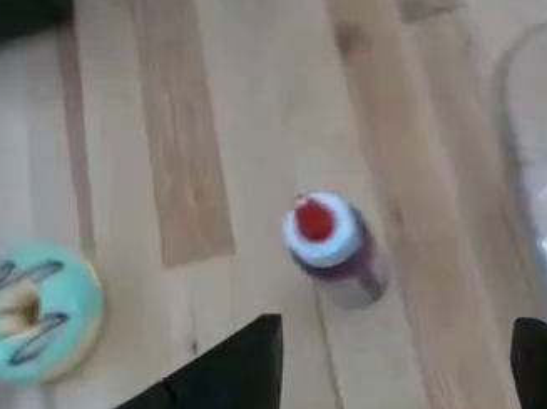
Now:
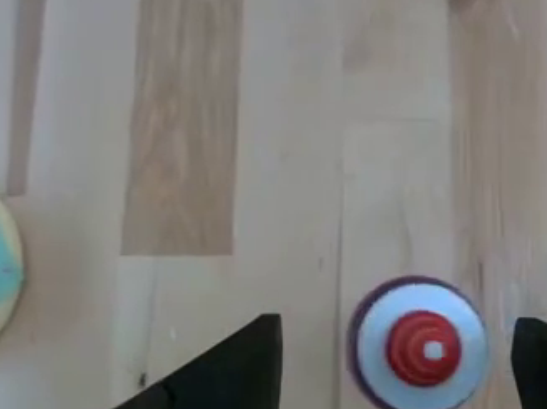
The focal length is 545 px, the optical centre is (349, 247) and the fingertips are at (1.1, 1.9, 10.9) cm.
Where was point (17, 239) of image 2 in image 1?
[96, 275]
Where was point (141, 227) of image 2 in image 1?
[173, 250]
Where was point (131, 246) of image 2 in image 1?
[169, 263]
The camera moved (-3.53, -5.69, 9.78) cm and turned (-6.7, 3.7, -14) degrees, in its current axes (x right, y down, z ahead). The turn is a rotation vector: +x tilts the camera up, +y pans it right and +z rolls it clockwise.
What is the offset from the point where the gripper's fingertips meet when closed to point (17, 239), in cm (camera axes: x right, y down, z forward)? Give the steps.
In image 1: (96, 275)
Lens distortion: small
Corrected for the turn = (96, 275) rotated by (6.7, -3.7, 14) degrees = (59, 143)
Parallax in y = 143 - 239 = -96 px
Pixels from centre = 143 - 247 = -104 px
Depth = (focal length * move down - pixels from centre * move ahead) / parallax = (545 * (-5.69) - (-104) * 9.78) / (-96) = (-3101.05 - (-1017.12)) / (-96) = -2083.93 / (-96) = 21.7 cm
Right of the camera ≈ -13.4 cm
Down from the camera ≈ -0.3 cm
Offset = (right, down, depth) - fingertips = (-13.4, -0.3, 21.7) - (1.1, 1.9, 10.9) = (-14.5, -2.2, 10.8) cm
Would the fingertips close on that exact spot? no
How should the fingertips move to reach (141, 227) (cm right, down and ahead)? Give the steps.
In image 1: (173, 250)
Lens distortion: small
Corrected for the turn = (173, 250) rotated by (6.7, -3.7, 14) degrees = (144, 137)
Parallax in y = 137 - 227 = -90 px
Pixels from centre = 137 - 247 = -110 px
Depth = (focal length * move down - pixels from centre * move ahead) / parallax = (545 * (-5.69) - (-110) * 9.78) / (-90) = (-3101.05 - (-1075.8)) / (-90) = -2025.25 / (-90) = 22.5 cm
Right of the camera = (x - centre x) * depth / focal length = (141 - 349) * 22.5 / 545 = -8.6 cm
Down from the camera = (y - centre y) * depth / focal length = (227 - 247) * 22.5 / 545 = -0.8 cm
Offset = (right, down, depth) - fingertips = (-8.6, -0.8, 22.5) - (1.1, 1.9, 10.9) = (-9.7, -2.7, 11.6) cm
Would the fingertips close on that exact spot? no
